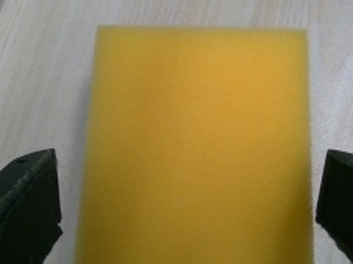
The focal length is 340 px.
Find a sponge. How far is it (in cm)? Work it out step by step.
Location: (196, 177)
Edges: (83, 180), (308, 180)
Size in the image = 308 - 83 = 225 px
Physical size ≈ 6.7 cm
Depth = focal length * physical size / size in the image = 340 * 6.7 / 225 = 10.1 cm
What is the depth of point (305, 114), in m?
0.104
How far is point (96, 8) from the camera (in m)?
0.153
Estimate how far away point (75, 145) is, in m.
0.141
